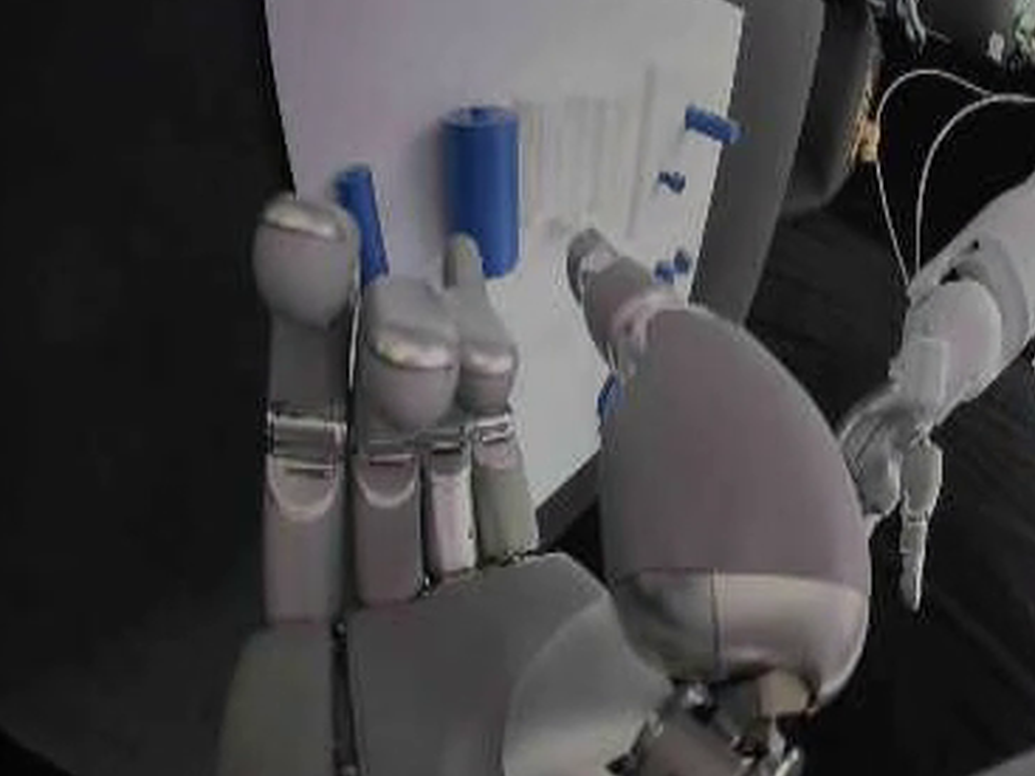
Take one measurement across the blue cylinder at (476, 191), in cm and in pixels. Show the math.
True size ≈ 3.3 cm
Opposite edges: (444, 191), (520, 191)
Size in pixels = 520 - 444 = 76 px
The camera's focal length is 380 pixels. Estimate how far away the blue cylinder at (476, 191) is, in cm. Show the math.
Distance = focal length · true size / size in pixels = 380 · 3.3 / 76 = 16.5 cm
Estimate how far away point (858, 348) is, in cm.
131.7
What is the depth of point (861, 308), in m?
1.506
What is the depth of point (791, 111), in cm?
48.5
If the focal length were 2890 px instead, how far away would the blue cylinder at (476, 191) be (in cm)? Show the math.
Distance = focal length · true size / size in pixels = 2890 · 3.3 / 76 = 125.5 cm
